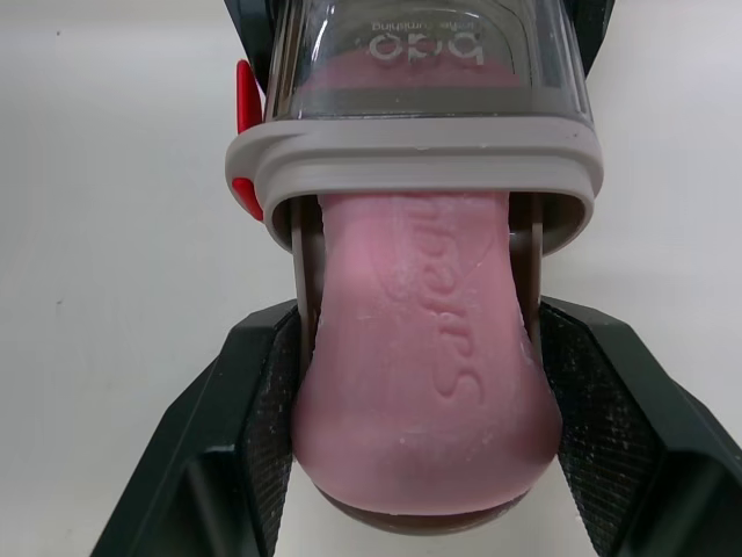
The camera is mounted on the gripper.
- width across the pink soap bar located at (426, 412) (centimetres): 3.8
- the pink soap bar located at (426, 412) observed depth (centimetres): 7.1
